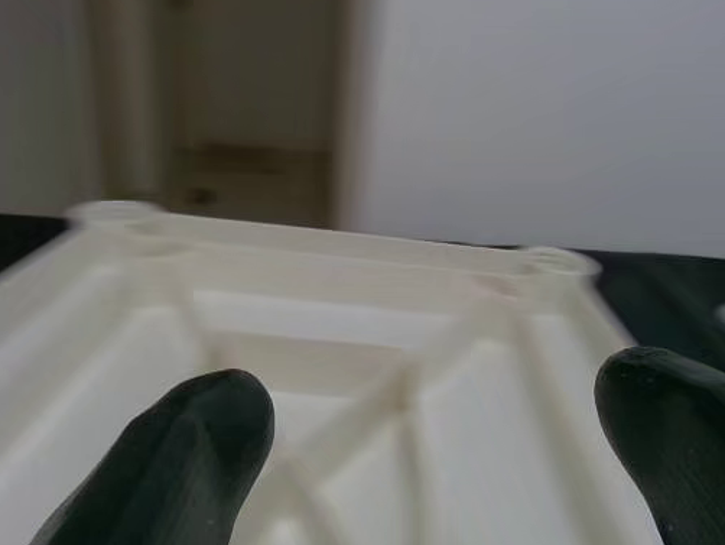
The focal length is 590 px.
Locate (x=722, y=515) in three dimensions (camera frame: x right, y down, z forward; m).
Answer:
(0.043, 0.029, 0.067)

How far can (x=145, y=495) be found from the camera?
0.208 feet

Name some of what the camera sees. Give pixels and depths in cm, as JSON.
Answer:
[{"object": "ribbed underside", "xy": [393, 372], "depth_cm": 27.6}]

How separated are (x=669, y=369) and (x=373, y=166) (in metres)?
0.440

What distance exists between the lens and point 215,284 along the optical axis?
340mm

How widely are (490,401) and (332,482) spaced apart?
0.092m

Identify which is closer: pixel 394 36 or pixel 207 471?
pixel 207 471

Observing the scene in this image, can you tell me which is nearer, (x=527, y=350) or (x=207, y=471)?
(x=207, y=471)

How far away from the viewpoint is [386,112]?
48.6 cm

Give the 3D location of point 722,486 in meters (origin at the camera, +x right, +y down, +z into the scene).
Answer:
(0.043, 0.026, 0.067)

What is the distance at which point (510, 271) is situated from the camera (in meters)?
0.357

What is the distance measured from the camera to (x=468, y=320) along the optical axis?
0.338 metres

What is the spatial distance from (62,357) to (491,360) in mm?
203

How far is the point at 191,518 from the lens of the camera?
7.0 cm

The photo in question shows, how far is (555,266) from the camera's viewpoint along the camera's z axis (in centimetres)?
36.4

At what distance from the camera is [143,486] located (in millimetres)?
64

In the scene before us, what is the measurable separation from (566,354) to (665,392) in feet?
0.803

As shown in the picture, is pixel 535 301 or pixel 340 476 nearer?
pixel 340 476
